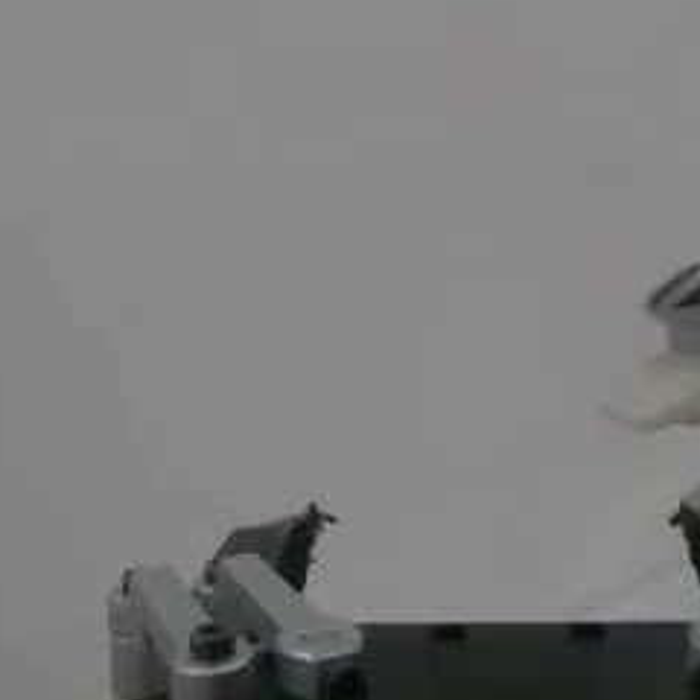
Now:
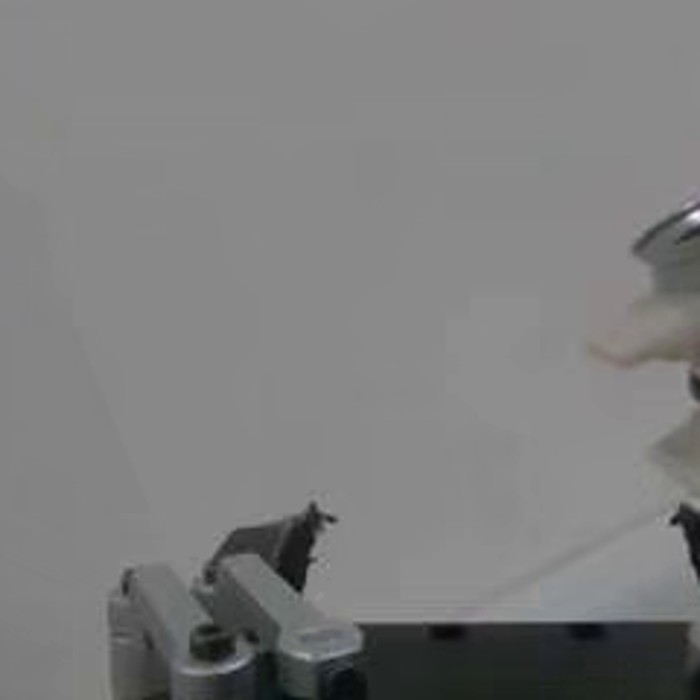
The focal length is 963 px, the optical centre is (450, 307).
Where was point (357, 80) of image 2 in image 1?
[364, 129]
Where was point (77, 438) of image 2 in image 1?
[80, 491]
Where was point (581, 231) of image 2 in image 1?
[590, 280]
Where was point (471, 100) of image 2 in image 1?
[478, 149]
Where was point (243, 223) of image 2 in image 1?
[250, 272]
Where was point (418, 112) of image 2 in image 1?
[426, 161]
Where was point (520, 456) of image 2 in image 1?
[529, 507]
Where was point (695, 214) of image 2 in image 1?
out of view
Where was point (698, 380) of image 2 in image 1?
out of view
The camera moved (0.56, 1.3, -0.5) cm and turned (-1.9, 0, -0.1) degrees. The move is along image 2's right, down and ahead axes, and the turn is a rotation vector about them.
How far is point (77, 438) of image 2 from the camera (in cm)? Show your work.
Match in image 1: (80, 491)
Lens distortion: small
Without the rotation = (80, 491) rotated by (1.9, 0, 0.1) degrees = (82, 457)
Disparity in y = 457 − 438 = 19 px
Pixels from centre = 457 − 307 = 150 px
Depth = (focal length × move down − pixels from centre × move ahead) / disparity = (963 × 1.3 − 150 × (-0.5)) / 19 = (1251.9 − (-75)) / 19 = 1326.9 / 19 = 69.8 cm
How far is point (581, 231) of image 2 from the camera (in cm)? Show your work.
Match in image 1: (590, 280)
Lens distortion: small
Without the rotation = (590, 280) rotated by (1.9, 0, 0.1) degrees = (590, 248)
Disparity in y = 248 − 231 = 17 px
Pixels from centre = 248 − 307 = -59 px
Depth = (focal length × move down − pixels from centre × move ahead) / disparity = (963 × 1.3 − (-59) × (-0.5)) / 17 = (1251.9 − 29.5) / 17 = 1222.4 / 17 = 71.9 cm
